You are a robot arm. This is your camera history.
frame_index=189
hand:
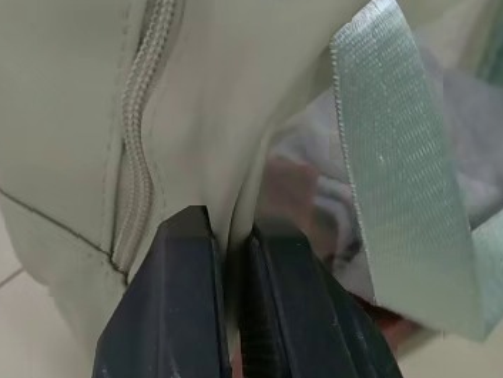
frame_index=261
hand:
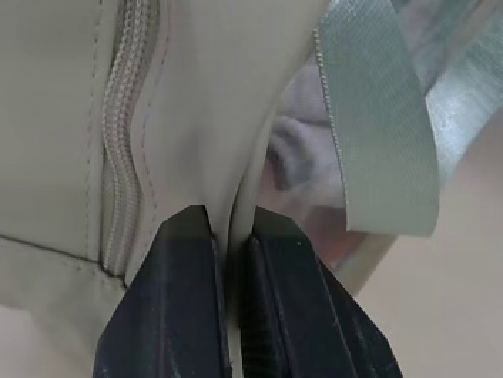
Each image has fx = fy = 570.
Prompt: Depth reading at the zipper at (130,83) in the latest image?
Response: about 10.0 cm

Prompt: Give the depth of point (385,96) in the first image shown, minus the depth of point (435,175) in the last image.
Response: -2.1 cm

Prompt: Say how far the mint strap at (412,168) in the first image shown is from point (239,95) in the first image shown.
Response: about 3.4 cm

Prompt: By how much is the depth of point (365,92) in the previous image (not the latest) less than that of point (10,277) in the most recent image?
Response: 5.0 cm

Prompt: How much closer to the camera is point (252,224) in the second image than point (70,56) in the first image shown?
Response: 2.5 cm

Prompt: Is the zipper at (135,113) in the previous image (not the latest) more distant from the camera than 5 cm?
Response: yep

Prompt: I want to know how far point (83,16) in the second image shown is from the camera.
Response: about 9.8 cm

